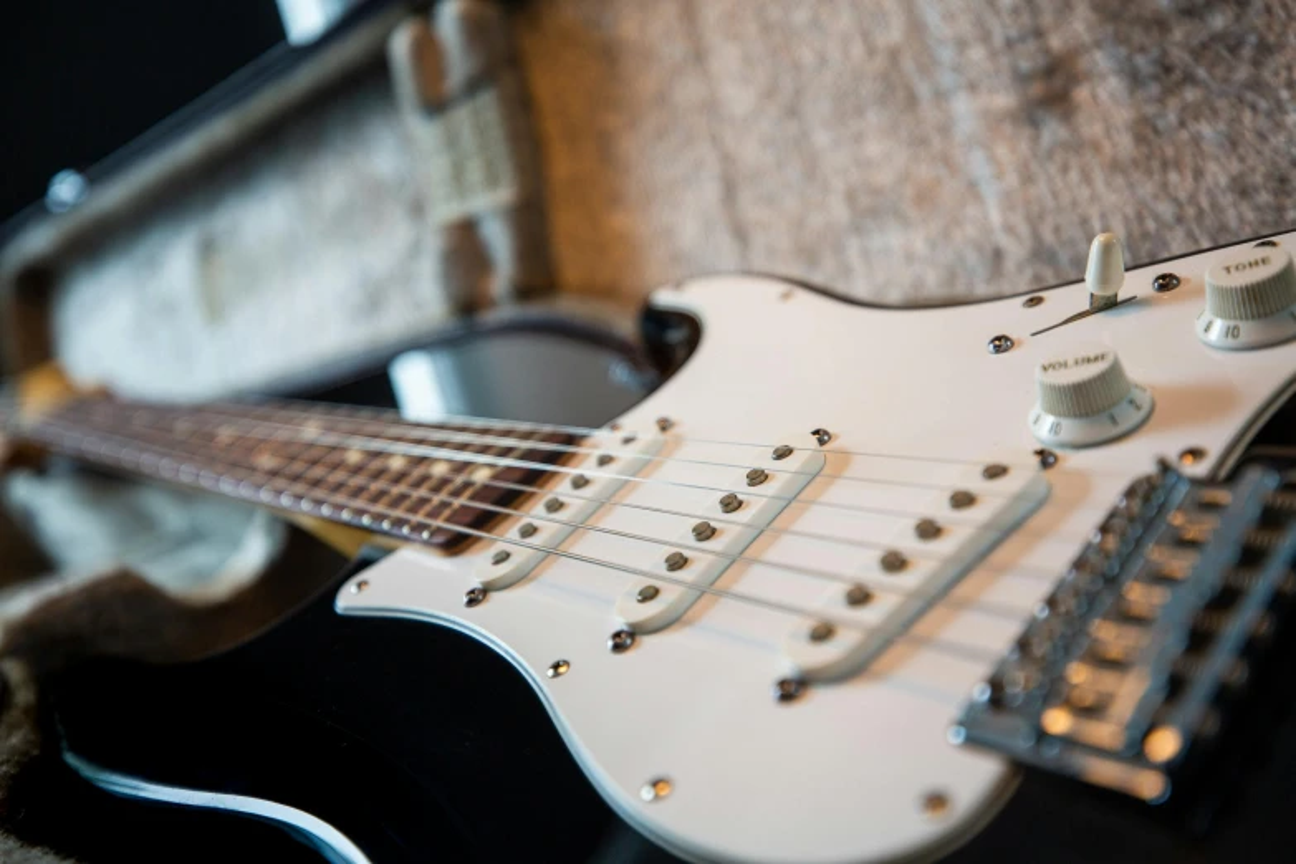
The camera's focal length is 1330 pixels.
Between the rosewood fretboard and the guitar string near (783, 499), which is further from where the shot was taken?
Answer: rosewood fretboard
Give me the depth of point (374, 105). In cm, please. Number only.
Answer: 84.6
How far back from the lens is point (816, 131)? In cm, please. Number only.
Answer: 60.5
Could you work out the distance between the rosewood fretboard near (315, 457) and the guitar string near (783, 499)? In cm, please. Number only.
Answer: 31.5
How far is it from point (374, 105) over to point (768, 252)? In cm, please. Number only.
Answer: 32.7
Tell me the distance from the camera to point (451, 7). In cm, please. Number only.
Answer: 73.4
